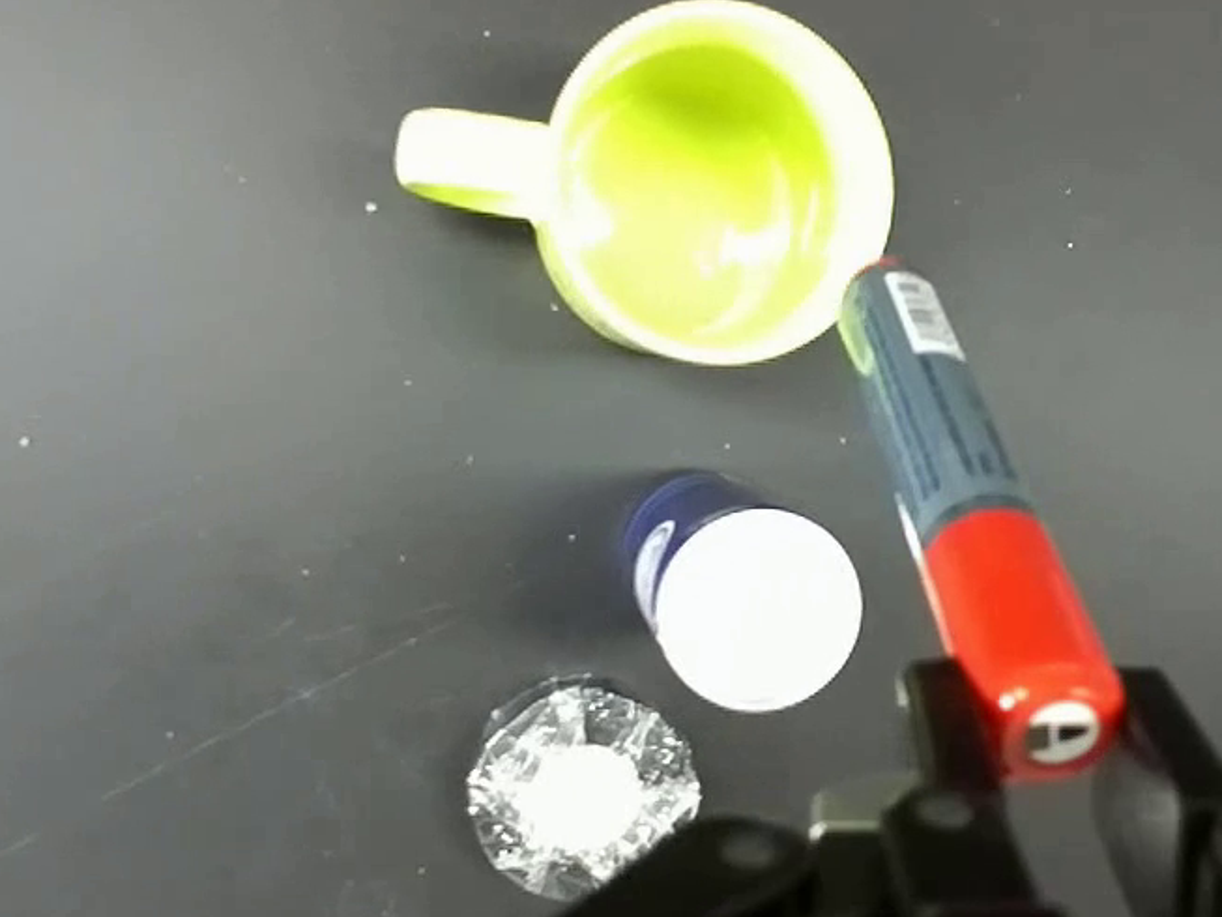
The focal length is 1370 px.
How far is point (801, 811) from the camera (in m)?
0.479
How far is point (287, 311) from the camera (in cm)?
40.9
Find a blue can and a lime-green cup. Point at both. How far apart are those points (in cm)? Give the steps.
Blue can: pixel (756, 605), depth ≈ 35.0 cm
Lime-green cup: pixel (715, 201), depth ≈ 37.6 cm
Offset in the image plane ≈ 11.1 cm
Depth offset = 37.6 - 35.0 = 2.6 cm
Total distance = √(offset in the image plane² + depth offset²) = √(11.1² + 2.6²) = 11.4 cm
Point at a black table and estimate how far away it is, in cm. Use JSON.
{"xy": [60, 672], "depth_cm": 41.4}
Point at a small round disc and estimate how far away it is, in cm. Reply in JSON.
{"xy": [586, 790], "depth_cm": 43.8}
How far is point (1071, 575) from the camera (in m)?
0.486
